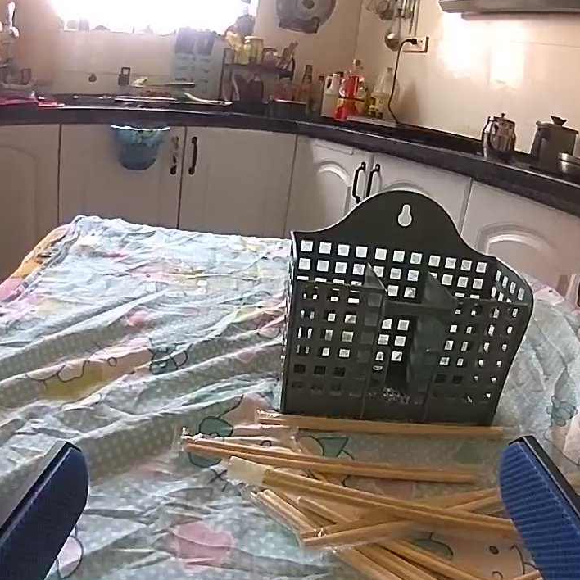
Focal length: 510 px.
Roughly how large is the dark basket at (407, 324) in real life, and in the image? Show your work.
Physical size ≈ 17.7 cm
Edge pixels: (402, 420), (417, 193)
Size in pixels = √((417 − 402)² + (420 − 193)²) = 227 px
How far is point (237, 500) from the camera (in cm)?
28.2
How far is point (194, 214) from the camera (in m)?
1.697
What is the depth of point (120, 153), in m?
1.428
